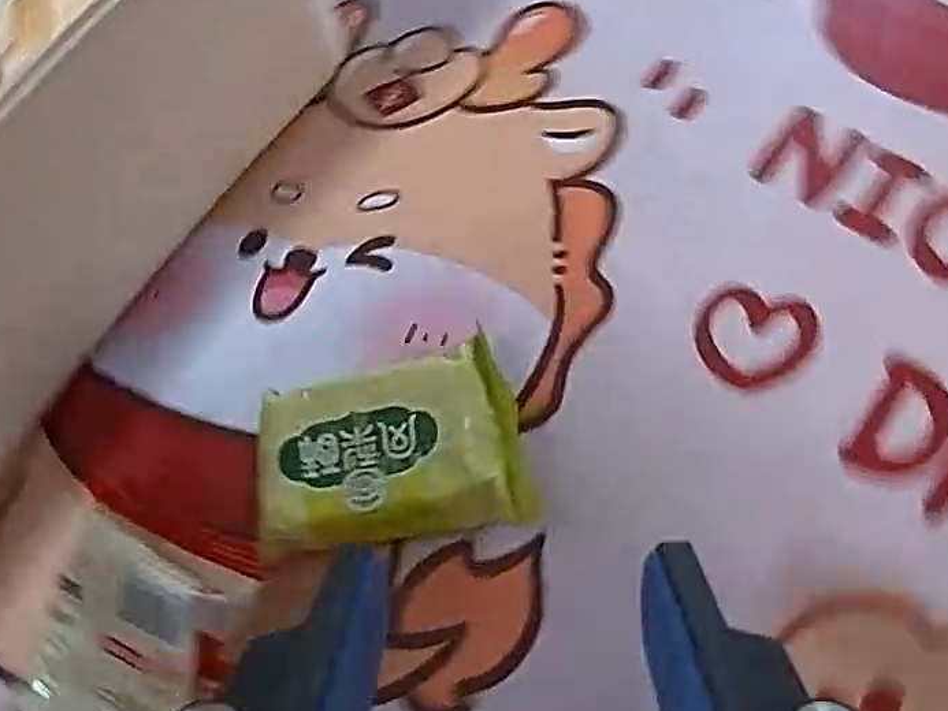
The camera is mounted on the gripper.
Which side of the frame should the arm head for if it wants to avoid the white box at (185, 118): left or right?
right
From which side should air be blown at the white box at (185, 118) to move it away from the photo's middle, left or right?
right
